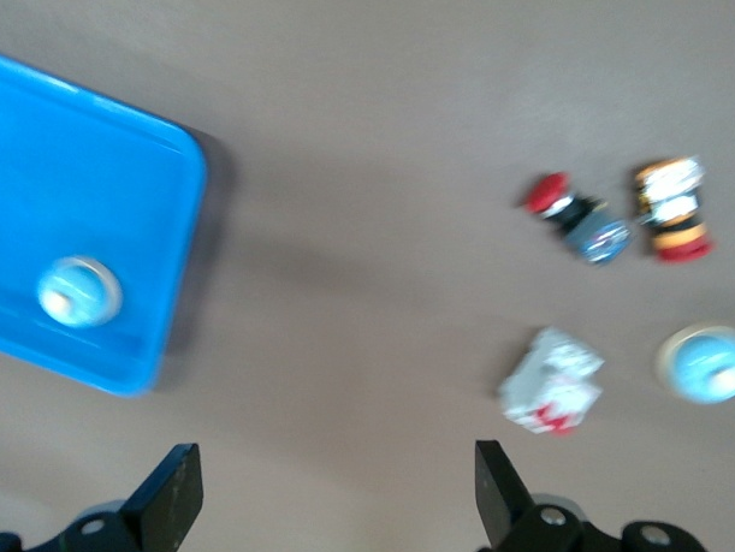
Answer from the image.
Input: Depth estimate for pixel (183, 149), please. I need it in cm. Just the number.
Output: 37.3
Input: What distance is pixel (437, 362) from the camera at, in cm? Just the number.
Output: 43.4
Input: From the camera's point of view, is pixel (79, 488) or pixel (519, 268) farther away?
Output: pixel (79, 488)
Input: Is pixel (386, 433) nearer the camera than pixel (226, 19) is? True or false?
Output: false
Input: Checking: how far is pixel (427, 146) from my camera right now, in cm? Just the number.
Output: 38.4
